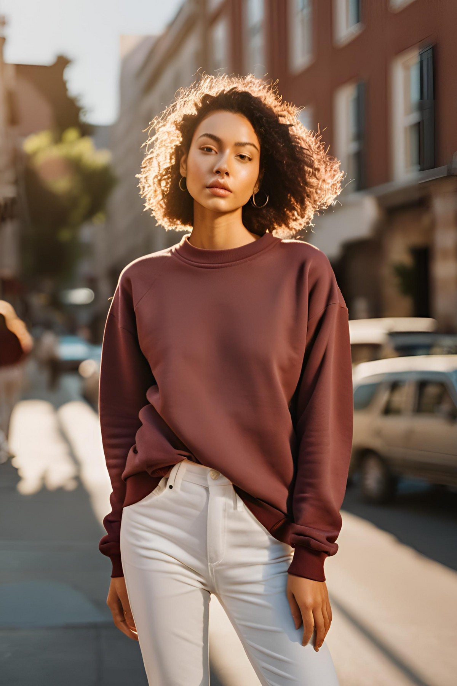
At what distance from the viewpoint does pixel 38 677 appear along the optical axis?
311 cm

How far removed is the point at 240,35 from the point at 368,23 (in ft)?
5.14

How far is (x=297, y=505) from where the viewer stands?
150cm

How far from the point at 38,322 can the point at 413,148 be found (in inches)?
1085

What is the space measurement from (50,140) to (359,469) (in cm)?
335

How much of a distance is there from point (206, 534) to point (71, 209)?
7.87 meters

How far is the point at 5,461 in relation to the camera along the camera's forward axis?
11.2ft

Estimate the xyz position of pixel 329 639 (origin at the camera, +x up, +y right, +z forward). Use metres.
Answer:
(-1.32, 0.45, 3.60)

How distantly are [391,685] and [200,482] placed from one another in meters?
2.03

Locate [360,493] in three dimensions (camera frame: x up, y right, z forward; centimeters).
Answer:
(-109, 95, 582)

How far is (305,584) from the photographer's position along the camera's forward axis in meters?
1.46

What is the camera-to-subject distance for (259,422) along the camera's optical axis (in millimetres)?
1537

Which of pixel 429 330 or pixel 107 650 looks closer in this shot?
pixel 107 650

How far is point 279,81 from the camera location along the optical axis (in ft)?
15.7

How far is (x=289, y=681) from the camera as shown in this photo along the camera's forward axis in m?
1.48

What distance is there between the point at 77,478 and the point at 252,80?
229 inches

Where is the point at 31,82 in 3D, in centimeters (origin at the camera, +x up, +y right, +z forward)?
(130, -99, 403)

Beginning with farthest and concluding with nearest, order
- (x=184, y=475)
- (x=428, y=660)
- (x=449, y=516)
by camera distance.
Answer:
1. (x=449, y=516)
2. (x=428, y=660)
3. (x=184, y=475)

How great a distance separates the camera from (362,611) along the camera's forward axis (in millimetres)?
3939

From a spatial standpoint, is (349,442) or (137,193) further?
(137,193)

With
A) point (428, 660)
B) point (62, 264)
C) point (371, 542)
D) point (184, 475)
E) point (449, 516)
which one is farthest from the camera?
point (62, 264)

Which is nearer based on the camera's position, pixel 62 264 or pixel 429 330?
pixel 429 330

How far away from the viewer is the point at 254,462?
1.53 m
